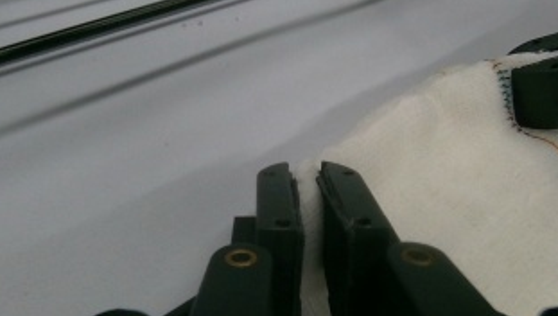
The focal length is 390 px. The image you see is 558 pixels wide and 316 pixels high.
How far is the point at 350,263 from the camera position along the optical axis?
0.230ft

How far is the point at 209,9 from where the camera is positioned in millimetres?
151

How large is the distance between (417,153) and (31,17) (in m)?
0.132

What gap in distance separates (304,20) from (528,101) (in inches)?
3.39

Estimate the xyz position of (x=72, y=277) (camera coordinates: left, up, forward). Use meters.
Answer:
(0.053, -0.031, 0.096)

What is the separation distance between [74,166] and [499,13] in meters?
0.203

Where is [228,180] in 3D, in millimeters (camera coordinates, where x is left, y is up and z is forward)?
(16, -7, 120)

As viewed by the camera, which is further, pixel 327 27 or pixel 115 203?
pixel 327 27

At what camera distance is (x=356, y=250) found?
0.227ft

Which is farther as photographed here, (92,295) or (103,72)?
(103,72)

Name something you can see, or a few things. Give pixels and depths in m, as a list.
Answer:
- cloth [458, 201]: 0.099 m

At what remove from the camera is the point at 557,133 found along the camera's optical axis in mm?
125

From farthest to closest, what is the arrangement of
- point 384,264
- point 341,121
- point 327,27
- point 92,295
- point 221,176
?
point 327,27 → point 341,121 → point 221,176 → point 92,295 → point 384,264

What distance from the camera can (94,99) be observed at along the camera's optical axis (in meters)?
0.121

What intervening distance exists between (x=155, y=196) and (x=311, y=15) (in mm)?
100

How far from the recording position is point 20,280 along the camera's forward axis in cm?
9.3

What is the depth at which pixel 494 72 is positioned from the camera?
0.415ft

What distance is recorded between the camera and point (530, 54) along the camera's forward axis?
0.131 metres
